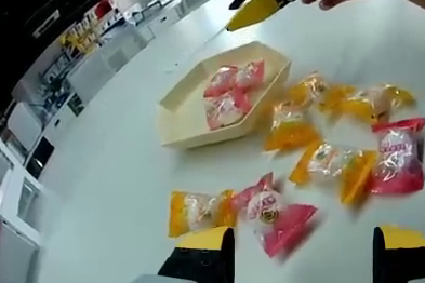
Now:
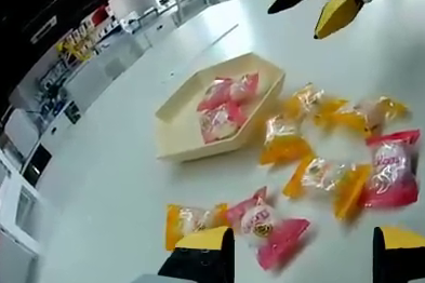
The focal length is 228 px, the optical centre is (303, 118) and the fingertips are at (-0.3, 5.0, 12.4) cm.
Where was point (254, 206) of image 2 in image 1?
[260, 192]
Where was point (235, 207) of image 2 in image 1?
[240, 194]
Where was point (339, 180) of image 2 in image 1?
[345, 166]
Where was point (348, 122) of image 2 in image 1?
[355, 109]
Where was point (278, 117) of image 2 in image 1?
[284, 103]
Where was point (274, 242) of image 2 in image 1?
[280, 228]
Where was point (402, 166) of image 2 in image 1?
[409, 153]
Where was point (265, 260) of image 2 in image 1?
[271, 247]
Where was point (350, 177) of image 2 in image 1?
[357, 163]
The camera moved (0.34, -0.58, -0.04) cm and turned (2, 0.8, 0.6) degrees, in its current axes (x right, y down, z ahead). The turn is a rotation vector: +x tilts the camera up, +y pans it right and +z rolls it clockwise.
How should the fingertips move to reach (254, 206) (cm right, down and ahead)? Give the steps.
In image 1: (260, 192)
Lens distortion: small
With the camera's turn undone = (260, 192) rotated by (-2, -0.8, -0.6) degrees = (257, 202)
Parallax in y = 202 - 206 = -4 px, too small to triangulate
Estimated depth ~ 17.1 cm
Right of the camera ~ -3.9 cm
Down from the camera ~ 7.1 cm
Offset = (right, down, depth) - fingertips = (-3.9, 7.1, 17.1) - (-0.3, 5.0, 12.4) = (-3.6, 2.1, 4.7) cm
Between the fingers? no
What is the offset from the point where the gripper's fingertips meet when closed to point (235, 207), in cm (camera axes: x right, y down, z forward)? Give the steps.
In image 1: (240, 194)
Lens distortion: too large to triangulate
Estimated depth ~ 18.1 cm
Right of the camera ~ -5.9 cm
Down from the camera ~ 7.7 cm
Offset = (right, down, depth) - fingertips = (-5.9, 7.7, 18.1) - (-0.3, 5.0, 12.4) = (-5.6, 2.7, 5.7) cm
Between the fingers? no
